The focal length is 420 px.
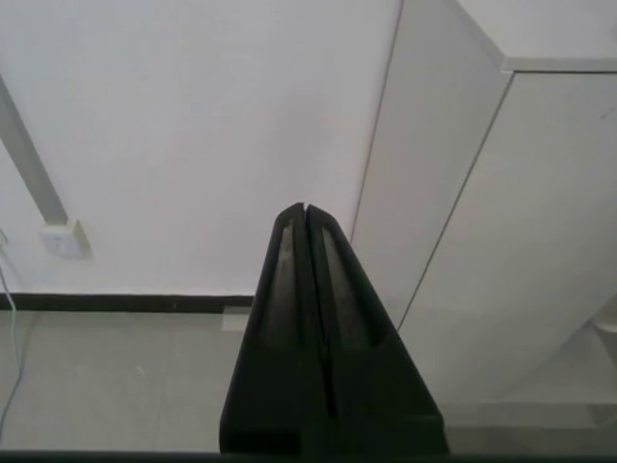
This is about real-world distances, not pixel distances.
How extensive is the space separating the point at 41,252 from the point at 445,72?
2.785ft

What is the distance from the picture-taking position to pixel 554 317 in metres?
0.584

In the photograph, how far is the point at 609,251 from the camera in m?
0.482

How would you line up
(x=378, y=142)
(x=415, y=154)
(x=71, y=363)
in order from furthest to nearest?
(x=71, y=363), (x=378, y=142), (x=415, y=154)

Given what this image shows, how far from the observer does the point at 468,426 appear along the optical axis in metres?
0.922

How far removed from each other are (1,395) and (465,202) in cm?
102.2

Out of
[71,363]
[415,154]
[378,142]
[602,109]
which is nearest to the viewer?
[602,109]

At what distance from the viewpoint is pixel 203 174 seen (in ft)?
2.400

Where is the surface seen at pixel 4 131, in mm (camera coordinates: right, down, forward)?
(-480, -158, 625)

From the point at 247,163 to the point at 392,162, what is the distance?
256 millimetres

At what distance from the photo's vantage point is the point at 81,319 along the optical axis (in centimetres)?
99.0

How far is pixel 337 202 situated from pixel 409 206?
0.280 meters

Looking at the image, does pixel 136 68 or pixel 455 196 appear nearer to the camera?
pixel 455 196

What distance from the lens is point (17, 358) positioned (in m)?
0.920

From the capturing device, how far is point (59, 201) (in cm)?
75.1

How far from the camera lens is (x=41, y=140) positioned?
2.175 ft

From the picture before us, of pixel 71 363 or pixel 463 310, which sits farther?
pixel 71 363

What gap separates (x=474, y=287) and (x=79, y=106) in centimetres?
61.6

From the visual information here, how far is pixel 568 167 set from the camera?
0.382m

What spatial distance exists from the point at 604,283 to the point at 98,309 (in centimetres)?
99.3

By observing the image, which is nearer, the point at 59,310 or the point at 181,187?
the point at 181,187

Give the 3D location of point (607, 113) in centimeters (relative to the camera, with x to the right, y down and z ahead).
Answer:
(22.6, -9.0, 34.4)

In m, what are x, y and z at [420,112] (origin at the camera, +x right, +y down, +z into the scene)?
(0.124, -0.133, 0.486)
